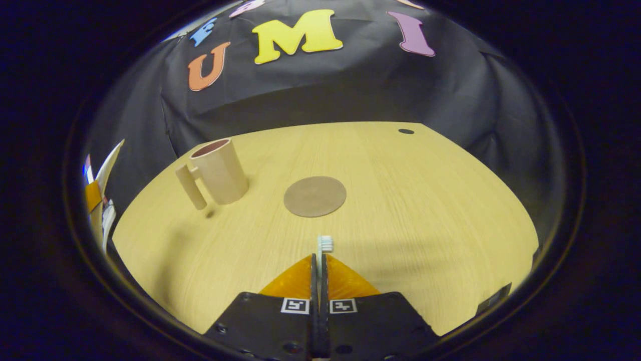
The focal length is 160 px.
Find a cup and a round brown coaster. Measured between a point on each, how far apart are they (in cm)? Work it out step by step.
Cup: at (217, 168), depth: about 20.1 cm
Round brown coaster: at (317, 194), depth: about 24.5 cm
Gap across the image: about 15.5 cm
Depth gap = 24.5 - 20.1 = 4.4 cm
Straight-line distance = sqrt(gap across the image^2 + depth gap^2) = sqrt(15.5^2 + 4.4^2) = 16.1 cm
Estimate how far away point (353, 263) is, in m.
0.15
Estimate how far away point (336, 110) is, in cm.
54.8
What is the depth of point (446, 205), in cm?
18.8
